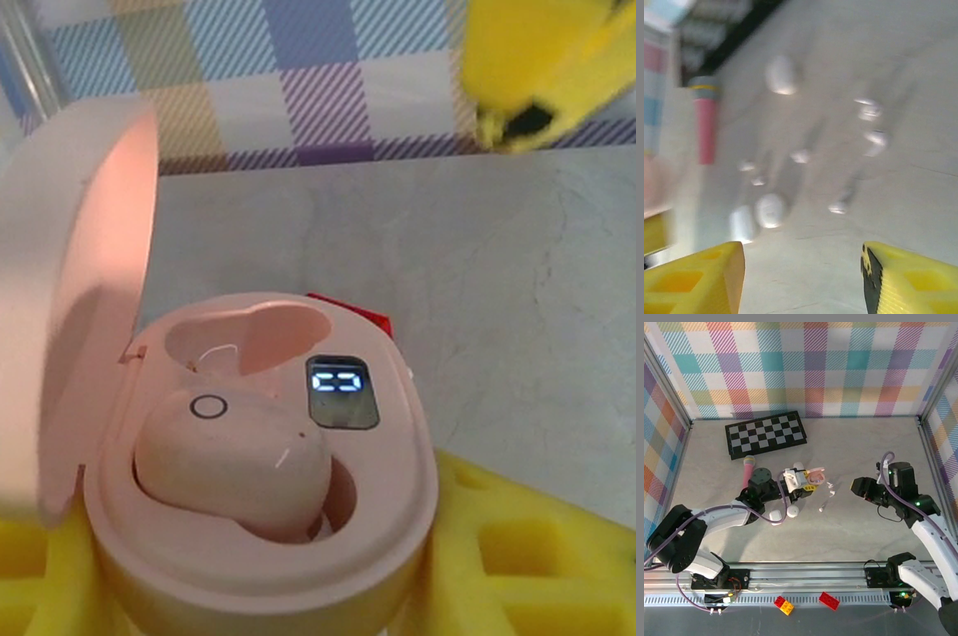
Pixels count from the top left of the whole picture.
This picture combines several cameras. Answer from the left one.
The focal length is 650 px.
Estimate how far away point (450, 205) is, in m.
0.53
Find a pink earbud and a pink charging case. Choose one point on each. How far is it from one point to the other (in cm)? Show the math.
Pink earbud: pixel (232, 464), depth ≈ 6.2 cm
Pink charging case: pixel (397, 486), depth ≈ 6.5 cm
Gap across the image ≈ 1.7 cm
Depth gap = 6.5 − 6.2 = 0.3 cm
Total distance = √(gap across the image² + depth gap²) = √(1.7² + 0.3²) = 1.7 cm
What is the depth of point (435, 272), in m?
0.46
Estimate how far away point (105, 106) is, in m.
0.07
